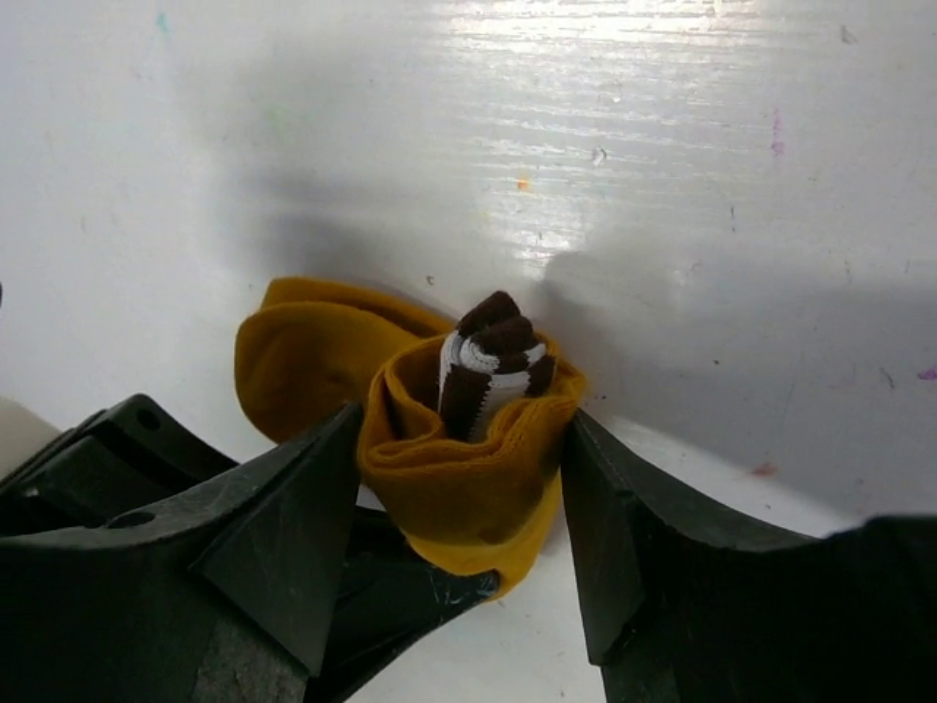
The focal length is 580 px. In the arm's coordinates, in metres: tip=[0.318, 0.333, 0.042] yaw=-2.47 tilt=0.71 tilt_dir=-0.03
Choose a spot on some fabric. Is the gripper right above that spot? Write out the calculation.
Fabric: pixel (324, 344)
Going straight down, the gripper lands at: (459, 419)
Offset right in the picture ≈ -0.063 m
Offset up in the picture ≈ 0.001 m
Picture right, in the arm's axes = (cos(yaw), sin(yaw)) = (cos(-2.47), sin(-2.47)) = (-0.783, -0.622)
Picture up, in the arm's axes = (-sin(yaw), cos(yaw)) = (0.622, -0.783)
Move = offset right · picture right + offset up · picture up = -0.063 · (-0.783, -0.622) + 0.001 · (0.622, -0.783) = (0.050, 0.038) m
Target = tip + move = (0.318, 0.333) + (0.050, 0.038) = (0.368, 0.371) m
Length of the move = √(0.050² + 0.038²) = 0.063 m
Lined up (within 0.02 m)? 0.063 ≥ 0.02, so no
